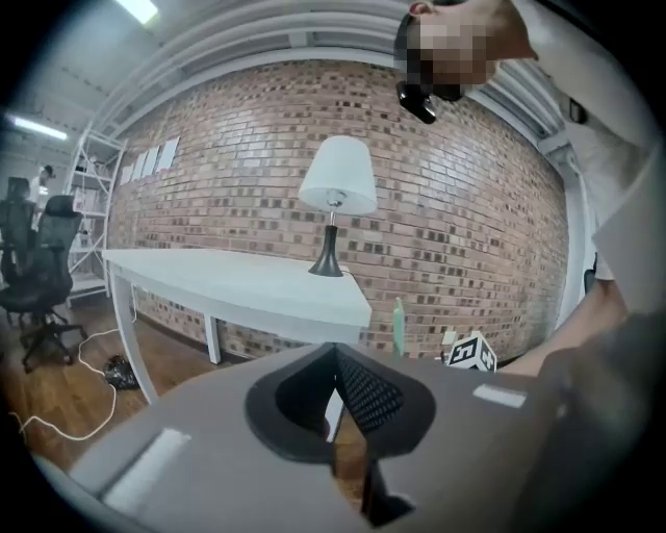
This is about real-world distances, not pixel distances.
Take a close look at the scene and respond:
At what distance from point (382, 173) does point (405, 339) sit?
3.186 ft

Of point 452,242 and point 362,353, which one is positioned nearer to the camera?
point 362,353

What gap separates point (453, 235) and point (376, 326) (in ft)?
2.310

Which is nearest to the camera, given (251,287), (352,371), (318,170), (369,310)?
(352,371)

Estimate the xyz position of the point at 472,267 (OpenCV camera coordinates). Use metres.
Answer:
(0.892, 0.010, 0.810)

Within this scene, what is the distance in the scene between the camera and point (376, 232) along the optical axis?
79.9cm

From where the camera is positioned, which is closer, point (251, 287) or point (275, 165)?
point (251, 287)

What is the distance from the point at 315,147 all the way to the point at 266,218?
1.595 feet

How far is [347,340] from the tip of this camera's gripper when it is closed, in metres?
0.116

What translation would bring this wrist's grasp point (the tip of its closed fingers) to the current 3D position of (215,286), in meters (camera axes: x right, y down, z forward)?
(-0.173, -0.023, 0.081)

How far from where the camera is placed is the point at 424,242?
801 millimetres

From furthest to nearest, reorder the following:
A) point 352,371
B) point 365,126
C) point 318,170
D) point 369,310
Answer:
1. point 365,126
2. point 318,170
3. point 369,310
4. point 352,371

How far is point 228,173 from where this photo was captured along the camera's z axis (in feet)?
2.538

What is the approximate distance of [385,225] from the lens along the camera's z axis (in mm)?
795

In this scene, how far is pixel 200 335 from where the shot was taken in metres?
0.860

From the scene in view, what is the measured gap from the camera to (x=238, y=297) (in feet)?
0.619

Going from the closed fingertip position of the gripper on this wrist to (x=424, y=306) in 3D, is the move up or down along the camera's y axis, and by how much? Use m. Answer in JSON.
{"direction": "down", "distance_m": 0.187}

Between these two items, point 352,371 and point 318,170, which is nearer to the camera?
point 352,371

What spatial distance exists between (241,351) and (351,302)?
103.2cm

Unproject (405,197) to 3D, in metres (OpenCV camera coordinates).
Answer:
(0.397, -0.376, 0.782)

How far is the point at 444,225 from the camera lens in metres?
0.792

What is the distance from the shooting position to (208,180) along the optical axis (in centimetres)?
77.6

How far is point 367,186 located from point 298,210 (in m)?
0.540

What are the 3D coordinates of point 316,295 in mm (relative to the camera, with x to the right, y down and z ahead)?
(-23, 42, 221)

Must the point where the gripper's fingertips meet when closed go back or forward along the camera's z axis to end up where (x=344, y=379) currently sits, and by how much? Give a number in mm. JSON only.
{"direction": "back", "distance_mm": 25}

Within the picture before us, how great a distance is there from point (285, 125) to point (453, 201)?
1.116 m

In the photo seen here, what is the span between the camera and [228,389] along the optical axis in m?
0.050
